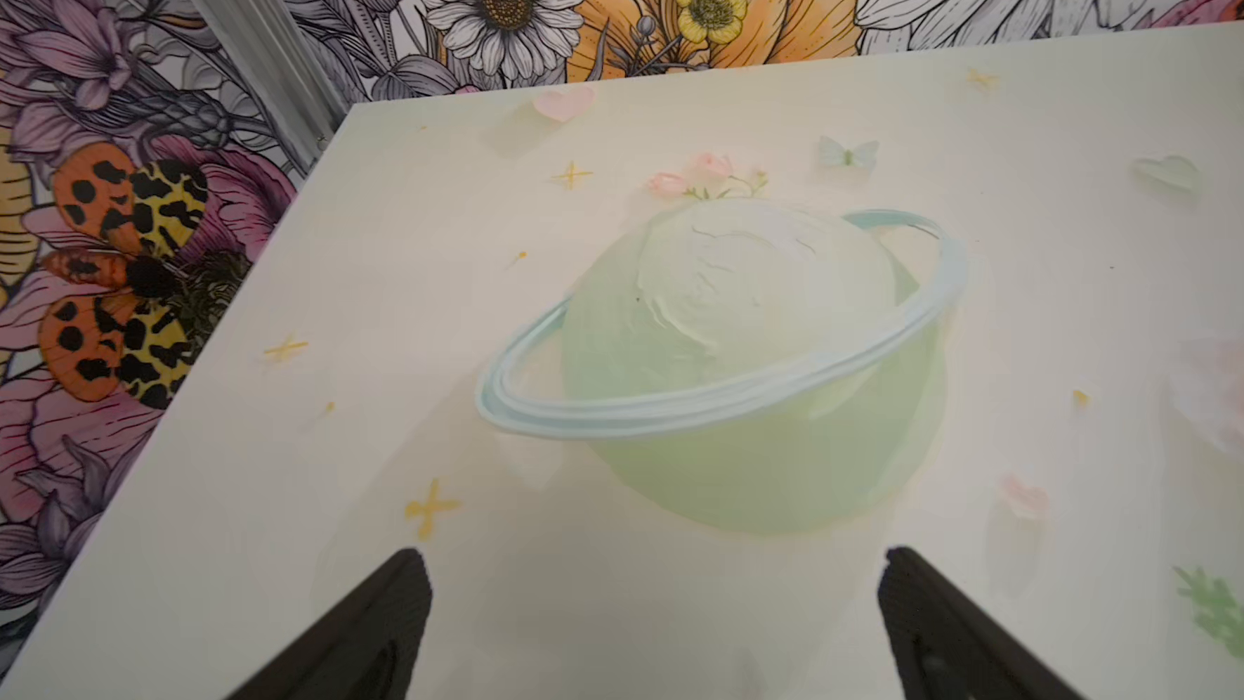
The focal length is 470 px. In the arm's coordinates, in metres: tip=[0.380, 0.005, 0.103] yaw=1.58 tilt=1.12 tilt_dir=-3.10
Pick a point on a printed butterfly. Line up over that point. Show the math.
Printed butterfly: at (109, 339)
Where the gripper would land: (679, 627)
Offset right in the picture ≈ -0.298 m
Offset up in the picture ≈ 0.124 m
Picture right, in the arm's axes = (cos(yaw), sin(yaw)) = (cos(1.58), sin(1.58)) = (-0.009, 1.000)
Picture up, in the arm's axes = (-sin(yaw), cos(yaw)) = (-1.000, -0.009)
Move = offset right * picture right + offset up * picture up = -0.298 * (-0.009, 1.000) + 0.124 * (-1.000, -0.009) = (-0.121, -0.299) m
Target = tip + move = (0.380, 0.005) + (-0.121, -0.299) = (0.259, -0.294) m
Length of the move = sqrt((-0.121)^2 + (-0.299)^2) = 0.323 m
Lined up before the move (within 0.02 m)? 0.323 >= 0.02, so no
